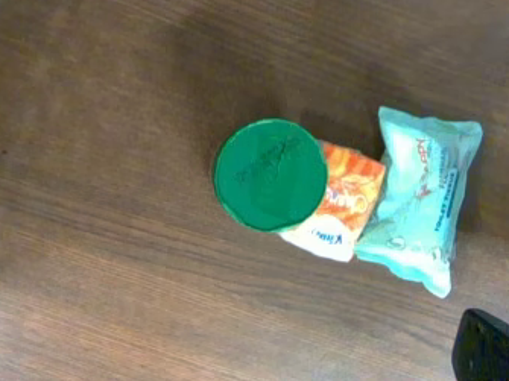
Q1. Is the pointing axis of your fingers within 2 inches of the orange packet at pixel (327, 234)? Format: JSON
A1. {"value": false}

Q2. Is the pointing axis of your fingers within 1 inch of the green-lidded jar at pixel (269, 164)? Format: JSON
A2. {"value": false}

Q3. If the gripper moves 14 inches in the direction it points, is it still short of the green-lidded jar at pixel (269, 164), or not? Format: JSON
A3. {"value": false}

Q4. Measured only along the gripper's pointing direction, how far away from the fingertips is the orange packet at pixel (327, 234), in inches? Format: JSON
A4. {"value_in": 8.4}

